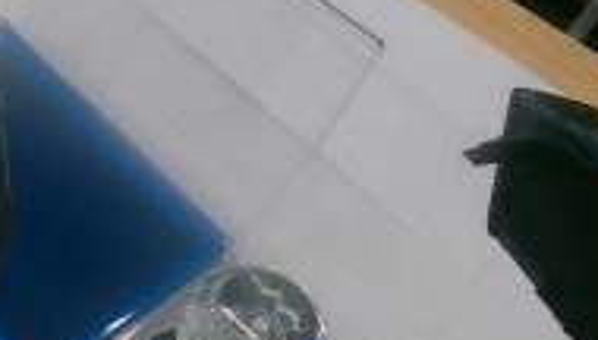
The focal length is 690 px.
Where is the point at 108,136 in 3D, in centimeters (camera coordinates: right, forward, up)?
(-7.0, 24.2, 1.2)

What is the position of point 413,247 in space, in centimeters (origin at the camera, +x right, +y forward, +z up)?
(4.3, 27.9, -2.9)

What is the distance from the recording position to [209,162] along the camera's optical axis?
9.76 inches

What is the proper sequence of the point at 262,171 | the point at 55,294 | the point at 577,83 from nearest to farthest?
the point at 55,294
the point at 262,171
the point at 577,83

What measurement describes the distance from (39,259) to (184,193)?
66mm

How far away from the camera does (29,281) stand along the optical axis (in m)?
0.199

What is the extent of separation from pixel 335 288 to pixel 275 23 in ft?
0.322

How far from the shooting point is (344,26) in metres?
0.206

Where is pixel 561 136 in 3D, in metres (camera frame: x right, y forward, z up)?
(0.032, 0.091, 0.004)

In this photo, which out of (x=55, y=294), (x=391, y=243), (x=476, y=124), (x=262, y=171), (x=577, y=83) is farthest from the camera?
(x=577, y=83)

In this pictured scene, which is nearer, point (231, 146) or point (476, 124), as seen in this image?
point (231, 146)

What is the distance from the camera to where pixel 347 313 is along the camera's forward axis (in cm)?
24.9

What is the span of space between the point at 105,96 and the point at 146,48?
0.107 ft

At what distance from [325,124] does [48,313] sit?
102 millimetres

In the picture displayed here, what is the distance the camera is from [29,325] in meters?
0.190

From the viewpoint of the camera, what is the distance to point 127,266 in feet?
0.699

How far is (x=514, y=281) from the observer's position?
0.286 metres

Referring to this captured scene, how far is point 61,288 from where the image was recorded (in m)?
0.201

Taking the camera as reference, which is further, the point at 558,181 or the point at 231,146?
the point at 231,146

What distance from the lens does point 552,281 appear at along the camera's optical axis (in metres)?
0.095

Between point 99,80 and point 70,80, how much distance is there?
0.016 m

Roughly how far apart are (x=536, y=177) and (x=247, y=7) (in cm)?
14.3

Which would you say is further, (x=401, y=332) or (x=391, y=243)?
(x=391, y=243)
